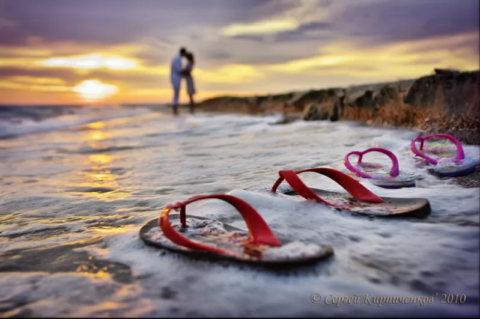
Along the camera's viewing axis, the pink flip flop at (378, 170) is 94.6 cm out.
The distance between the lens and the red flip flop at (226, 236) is 66.4 cm.
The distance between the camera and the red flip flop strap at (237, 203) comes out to 66.4 cm.
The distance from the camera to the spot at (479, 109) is 124.6 cm.
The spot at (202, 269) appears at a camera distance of 61.0 cm.
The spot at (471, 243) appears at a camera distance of 61.7 cm.
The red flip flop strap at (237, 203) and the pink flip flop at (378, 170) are 41.2 cm apart.
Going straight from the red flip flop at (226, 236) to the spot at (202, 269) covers 7.2 cm.
